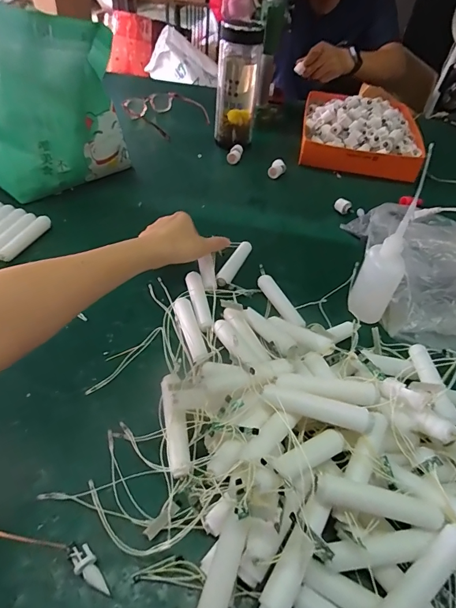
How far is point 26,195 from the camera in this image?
1.945 ft

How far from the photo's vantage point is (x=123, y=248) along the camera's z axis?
1.222 ft

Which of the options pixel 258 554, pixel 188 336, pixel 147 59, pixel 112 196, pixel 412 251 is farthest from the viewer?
pixel 147 59

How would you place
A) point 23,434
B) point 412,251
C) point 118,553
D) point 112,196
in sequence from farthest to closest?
point 112,196 > point 412,251 > point 23,434 > point 118,553

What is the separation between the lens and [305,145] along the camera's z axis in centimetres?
74.1

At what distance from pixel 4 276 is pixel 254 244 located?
344 millimetres

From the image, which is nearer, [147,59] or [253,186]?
[253,186]

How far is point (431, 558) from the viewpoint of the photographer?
250mm

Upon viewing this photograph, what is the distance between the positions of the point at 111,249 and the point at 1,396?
0.175 meters

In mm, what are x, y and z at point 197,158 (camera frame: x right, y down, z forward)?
(-61, -287, 755)

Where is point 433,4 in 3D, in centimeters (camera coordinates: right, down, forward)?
(113.3, -165.1, 210.0)

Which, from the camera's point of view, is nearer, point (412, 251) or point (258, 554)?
point (258, 554)

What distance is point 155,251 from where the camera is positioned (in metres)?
0.391

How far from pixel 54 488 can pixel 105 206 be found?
1.518 feet

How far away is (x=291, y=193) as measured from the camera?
2.226 feet

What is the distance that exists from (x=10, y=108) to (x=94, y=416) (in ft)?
1.440

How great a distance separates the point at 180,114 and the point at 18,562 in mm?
881

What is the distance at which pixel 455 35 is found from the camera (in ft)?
6.070

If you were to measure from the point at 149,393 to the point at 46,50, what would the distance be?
0.435 m

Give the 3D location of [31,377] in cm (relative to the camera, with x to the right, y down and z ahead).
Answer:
(-19.8, 7.4, 38.4)

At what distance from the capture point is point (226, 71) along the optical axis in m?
0.706

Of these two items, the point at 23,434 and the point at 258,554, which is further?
the point at 23,434

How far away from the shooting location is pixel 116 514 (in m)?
0.296
